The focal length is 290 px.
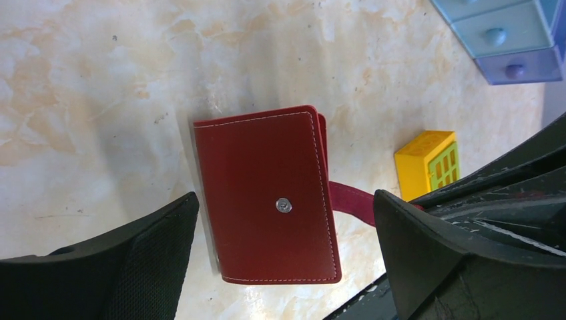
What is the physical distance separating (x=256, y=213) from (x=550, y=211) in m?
0.142

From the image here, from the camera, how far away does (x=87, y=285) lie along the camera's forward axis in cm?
6.5

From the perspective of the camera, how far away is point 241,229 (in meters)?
0.172

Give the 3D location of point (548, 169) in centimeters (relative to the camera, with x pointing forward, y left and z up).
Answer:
(12.9, -11.9, -0.4)

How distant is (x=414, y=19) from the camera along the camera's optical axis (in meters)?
0.284

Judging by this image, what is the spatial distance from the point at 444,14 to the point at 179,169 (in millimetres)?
316

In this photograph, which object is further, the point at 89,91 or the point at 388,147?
the point at 388,147

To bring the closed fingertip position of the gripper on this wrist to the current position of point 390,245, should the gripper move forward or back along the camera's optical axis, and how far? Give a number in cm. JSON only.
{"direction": "back", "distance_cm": 2.5}

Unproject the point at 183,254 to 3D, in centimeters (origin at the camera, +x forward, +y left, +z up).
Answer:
(12.5, 4.5, -4.1)

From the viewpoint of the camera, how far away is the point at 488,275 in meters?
0.064

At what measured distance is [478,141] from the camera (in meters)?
0.408

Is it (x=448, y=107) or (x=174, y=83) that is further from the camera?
(x=448, y=107)

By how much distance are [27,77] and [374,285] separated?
0.319m

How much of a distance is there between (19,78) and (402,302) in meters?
0.187

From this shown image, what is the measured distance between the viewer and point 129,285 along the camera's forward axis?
82 millimetres

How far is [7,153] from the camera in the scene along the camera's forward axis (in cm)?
12.6

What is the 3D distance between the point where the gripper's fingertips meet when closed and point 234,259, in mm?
61

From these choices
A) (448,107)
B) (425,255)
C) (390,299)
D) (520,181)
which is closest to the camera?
(425,255)

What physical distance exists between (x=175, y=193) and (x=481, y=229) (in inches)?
6.59

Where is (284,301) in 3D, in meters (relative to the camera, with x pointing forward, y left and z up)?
(0.232, 0.002, -0.115)

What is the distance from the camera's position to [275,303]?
0.227 metres

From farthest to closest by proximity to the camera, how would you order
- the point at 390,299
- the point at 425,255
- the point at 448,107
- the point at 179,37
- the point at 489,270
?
the point at 448,107
the point at 390,299
the point at 179,37
the point at 425,255
the point at 489,270

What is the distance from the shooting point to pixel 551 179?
124 mm

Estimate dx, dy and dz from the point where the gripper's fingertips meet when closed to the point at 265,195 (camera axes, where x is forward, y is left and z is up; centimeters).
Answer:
(1.1, 1.2, 0.0)

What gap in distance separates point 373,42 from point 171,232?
230 mm

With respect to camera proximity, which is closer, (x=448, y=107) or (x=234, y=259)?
(x=234, y=259)

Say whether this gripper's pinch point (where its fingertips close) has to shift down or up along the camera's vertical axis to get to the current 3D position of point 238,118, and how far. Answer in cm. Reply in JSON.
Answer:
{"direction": "up", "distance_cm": 4.1}
